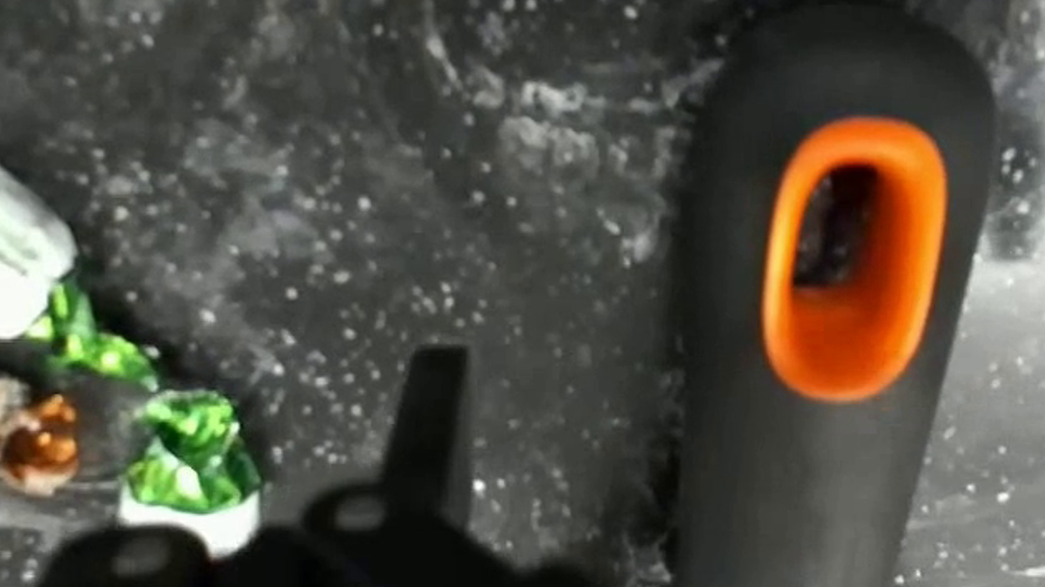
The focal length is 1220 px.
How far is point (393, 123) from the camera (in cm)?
16.8
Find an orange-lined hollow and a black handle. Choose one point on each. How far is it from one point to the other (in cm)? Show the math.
Orange-lined hollow: at (842, 328), depth ~ 15.7 cm
Black handle: at (812, 411), depth ~ 15.7 cm
Difference across the image ~ 1.1 cm
Depth difference = 15.7 - 15.7 = 0.0 cm
Distance = sqrt(difference across the image**2 + depth difference**2) = sqrt(1.1**2 + 0.0**2) = 1.1 cm
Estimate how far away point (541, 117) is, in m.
0.167
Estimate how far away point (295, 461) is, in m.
0.199
